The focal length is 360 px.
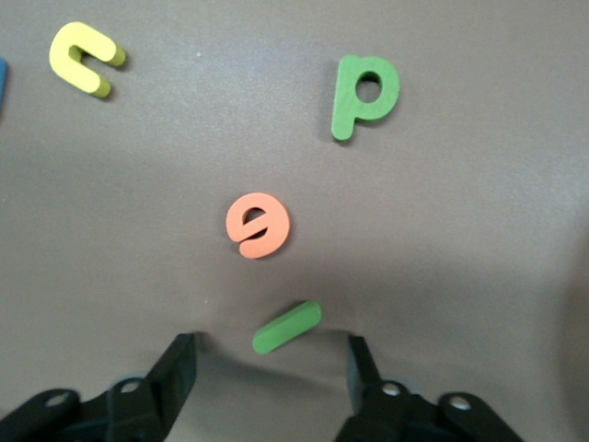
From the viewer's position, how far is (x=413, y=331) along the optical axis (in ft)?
0.501

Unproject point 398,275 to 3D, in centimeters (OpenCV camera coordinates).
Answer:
(4.3, 2.3, 15.1)

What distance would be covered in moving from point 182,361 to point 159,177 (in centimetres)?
7.6

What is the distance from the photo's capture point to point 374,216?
0.149 m

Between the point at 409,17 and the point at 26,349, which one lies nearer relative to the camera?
the point at 409,17

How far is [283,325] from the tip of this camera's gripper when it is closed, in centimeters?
2.3

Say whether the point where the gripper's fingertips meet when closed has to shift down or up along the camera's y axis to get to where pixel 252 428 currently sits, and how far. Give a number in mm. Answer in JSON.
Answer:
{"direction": "down", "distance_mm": 34}

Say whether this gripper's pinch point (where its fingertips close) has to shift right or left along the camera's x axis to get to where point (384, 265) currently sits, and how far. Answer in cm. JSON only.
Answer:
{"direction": "right", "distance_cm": 4.8}

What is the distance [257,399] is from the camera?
0.159 meters

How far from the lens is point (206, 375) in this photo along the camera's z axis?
15.9 centimetres

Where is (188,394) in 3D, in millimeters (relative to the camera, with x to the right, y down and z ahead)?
(-45, 71, 147)

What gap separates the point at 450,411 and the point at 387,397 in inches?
0.69

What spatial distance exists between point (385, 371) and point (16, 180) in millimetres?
182

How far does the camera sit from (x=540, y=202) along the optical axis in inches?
5.71

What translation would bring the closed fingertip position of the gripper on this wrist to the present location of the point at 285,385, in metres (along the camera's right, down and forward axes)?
(0.006, 0.013, -0.006)

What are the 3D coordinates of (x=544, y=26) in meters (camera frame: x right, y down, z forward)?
(0.097, -0.077, 0.139)

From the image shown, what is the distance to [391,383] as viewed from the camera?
113mm

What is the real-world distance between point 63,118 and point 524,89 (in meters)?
0.191

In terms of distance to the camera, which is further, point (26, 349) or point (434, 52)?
point (26, 349)

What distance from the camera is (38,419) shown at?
97 millimetres

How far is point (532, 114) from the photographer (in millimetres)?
142

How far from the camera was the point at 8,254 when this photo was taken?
0.158m

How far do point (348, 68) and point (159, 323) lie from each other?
0.134 m

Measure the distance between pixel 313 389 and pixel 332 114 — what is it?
119 millimetres
